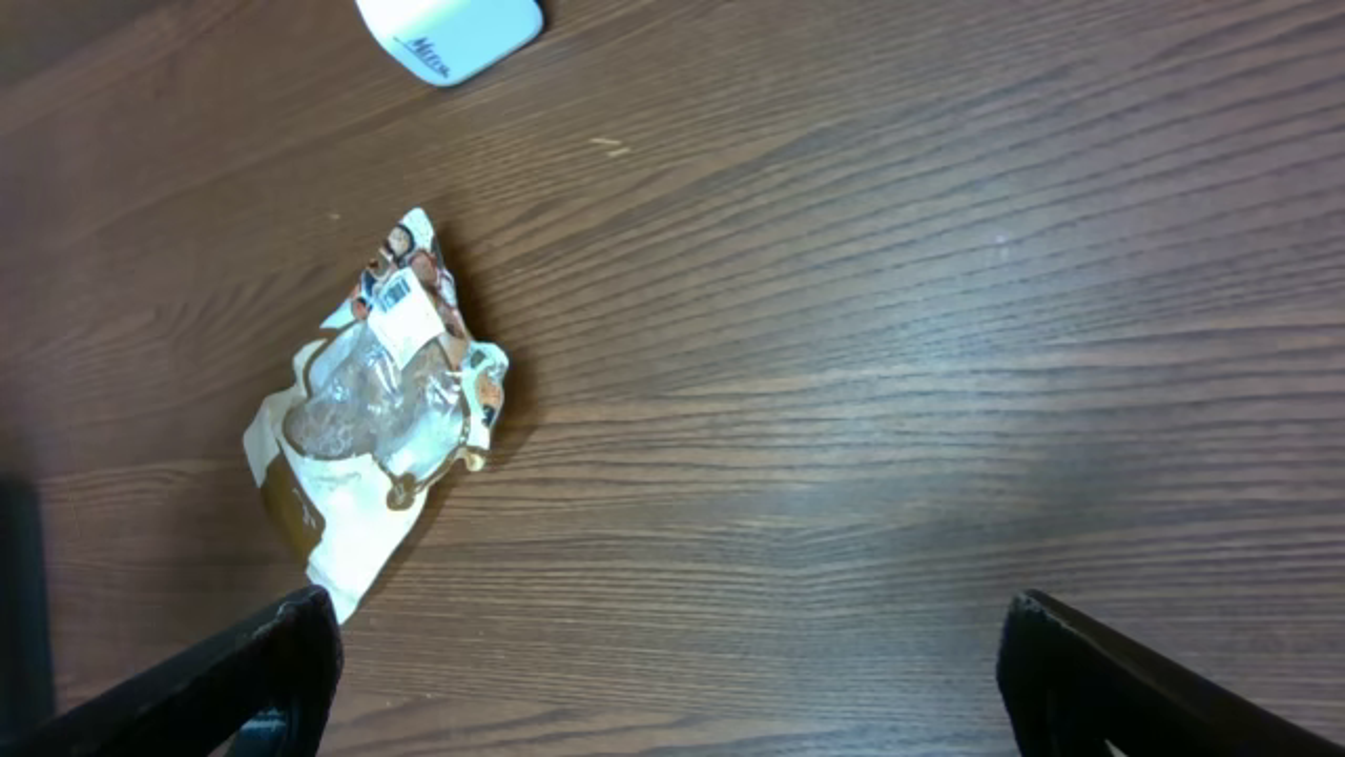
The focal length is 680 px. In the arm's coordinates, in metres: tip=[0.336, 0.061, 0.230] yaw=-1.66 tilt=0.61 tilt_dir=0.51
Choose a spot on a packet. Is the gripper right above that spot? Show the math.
Packet: pixel (385, 413)
Spot straight below the gripper: (859, 483)
Gap right in the image: about -0.266 m
Gap up in the image: about 0.032 m
Image right, in the arm's axes = (cos(yaw), sin(yaw)) = (cos(-1.66), sin(-1.66)) = (-0.089, -0.996)
Image up, in the arm's axes = (-sin(yaw), cos(yaw)) = (0.996, -0.089)
Move = gap right * image right + gap up * image up = -0.266 * (-0.089, -0.996) + 0.032 * (0.996, -0.089) = (0.056, 0.262) m
Target = tip + move = (0.336, 0.061) + (0.056, 0.262) = (0.392, 0.323) m
Distance to move = sqrt(0.056^2 + 0.262^2) = 0.268 m
Lined up (within 0.02 m)? 0.268 >= 0.02, so no
